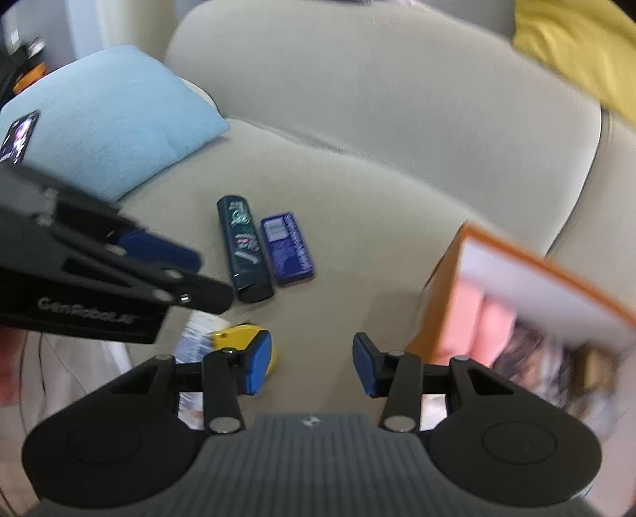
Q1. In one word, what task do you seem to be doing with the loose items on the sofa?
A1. Tidying

Q2. Not the pixel distance, the real one: how far is the surface at 276,377 from the surface at 227,457 (m)?
A2. 0.243 m

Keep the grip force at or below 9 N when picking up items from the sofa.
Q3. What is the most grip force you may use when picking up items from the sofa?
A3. The most grip force I may use is 9 N.

Q4. Can you measure the surface at 263,401 to the light blue cushion at 103,123 (m)?
A4. 0.487 m

Q5. So how far is the surface at 140,356 from the surface at 501,82 (m)?
A5. 0.651 m

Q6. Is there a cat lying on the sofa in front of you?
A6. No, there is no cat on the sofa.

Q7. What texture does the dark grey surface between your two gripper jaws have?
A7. It is ribbed with narrow parallel ridges.

